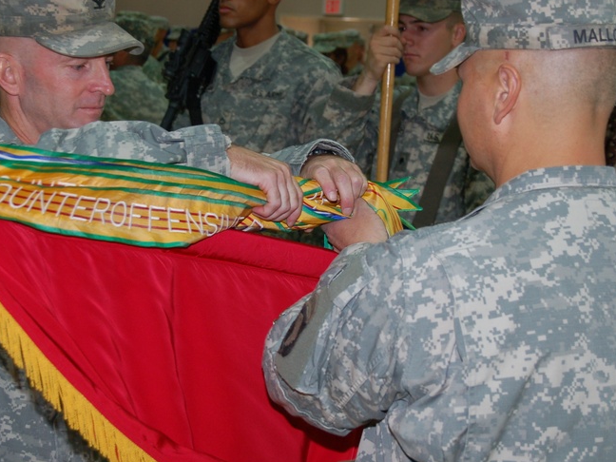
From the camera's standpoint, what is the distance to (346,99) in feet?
11.0

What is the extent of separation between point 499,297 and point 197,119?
9.66 ft

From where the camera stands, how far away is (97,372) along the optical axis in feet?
5.16

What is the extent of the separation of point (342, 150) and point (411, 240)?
610mm

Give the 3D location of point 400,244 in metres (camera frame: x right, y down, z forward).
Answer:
(0.11, 0.02, 1.22)

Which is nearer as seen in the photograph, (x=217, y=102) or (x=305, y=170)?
(x=305, y=170)

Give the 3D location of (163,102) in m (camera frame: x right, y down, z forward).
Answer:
(-0.71, -0.63, 4.90)

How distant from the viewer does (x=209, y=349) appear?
5.51 feet

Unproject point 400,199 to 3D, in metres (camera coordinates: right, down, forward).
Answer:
(0.17, -0.06, 1.87)

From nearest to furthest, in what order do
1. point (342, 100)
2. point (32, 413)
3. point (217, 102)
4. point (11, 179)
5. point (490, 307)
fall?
point (490, 307) < point (11, 179) < point (32, 413) < point (342, 100) < point (217, 102)

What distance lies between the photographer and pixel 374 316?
1.20 meters

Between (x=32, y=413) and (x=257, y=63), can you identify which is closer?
(x=32, y=413)

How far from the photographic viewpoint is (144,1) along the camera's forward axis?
509 inches

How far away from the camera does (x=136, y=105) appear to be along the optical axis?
4.81 metres

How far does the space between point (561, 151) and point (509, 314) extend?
25 cm

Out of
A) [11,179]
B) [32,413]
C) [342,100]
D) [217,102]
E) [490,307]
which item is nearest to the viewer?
[490,307]

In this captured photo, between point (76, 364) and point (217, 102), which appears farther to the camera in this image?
point (217, 102)

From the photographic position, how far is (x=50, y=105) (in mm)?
1784

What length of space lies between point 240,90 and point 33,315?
8.18 feet

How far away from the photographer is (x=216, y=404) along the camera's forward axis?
5.50ft

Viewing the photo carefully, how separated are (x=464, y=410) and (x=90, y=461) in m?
0.89

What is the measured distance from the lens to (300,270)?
172 centimetres

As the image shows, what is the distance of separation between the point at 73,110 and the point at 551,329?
991 mm
